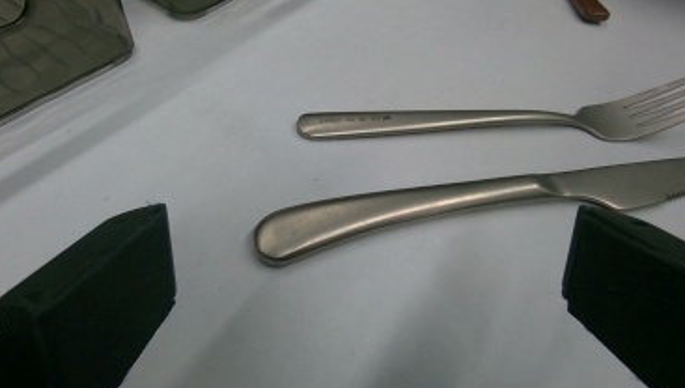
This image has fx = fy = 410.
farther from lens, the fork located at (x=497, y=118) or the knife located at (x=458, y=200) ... The fork.
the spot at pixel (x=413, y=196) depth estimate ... 14.9 centimeters.
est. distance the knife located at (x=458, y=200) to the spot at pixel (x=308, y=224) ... 5.7 centimeters.
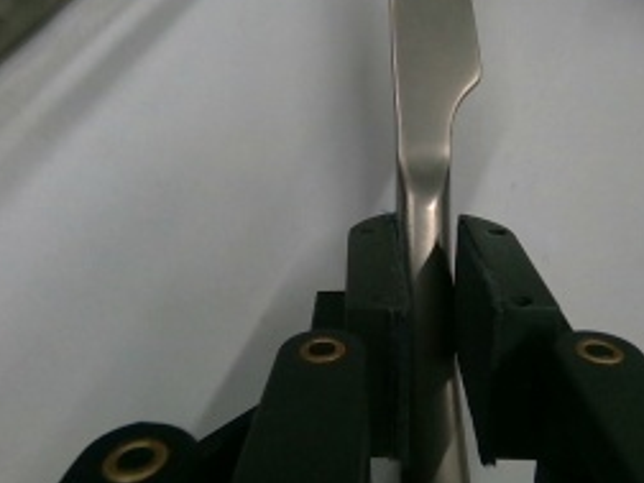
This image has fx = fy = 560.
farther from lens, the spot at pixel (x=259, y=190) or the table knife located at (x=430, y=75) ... The spot at pixel (x=259, y=190).
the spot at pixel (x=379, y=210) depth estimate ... 14.0 centimeters.
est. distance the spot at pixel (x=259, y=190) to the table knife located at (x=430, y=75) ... 5.3 centimeters.
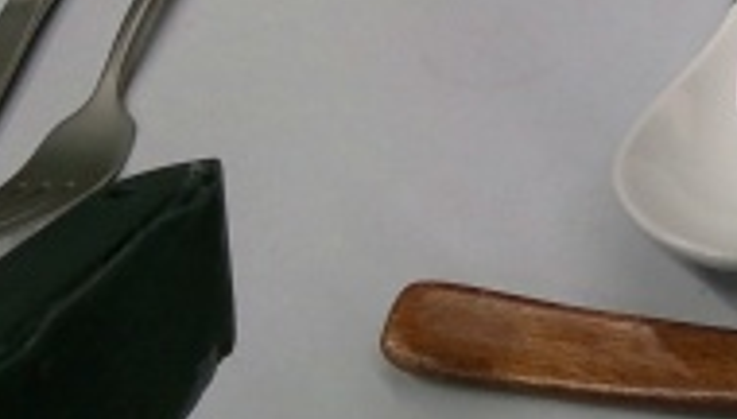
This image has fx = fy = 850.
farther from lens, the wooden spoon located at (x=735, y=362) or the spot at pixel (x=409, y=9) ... The spot at pixel (x=409, y=9).
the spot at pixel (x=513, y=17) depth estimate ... 18.9 centimeters.
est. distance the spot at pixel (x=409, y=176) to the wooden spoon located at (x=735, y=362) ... 7.4 centimeters.
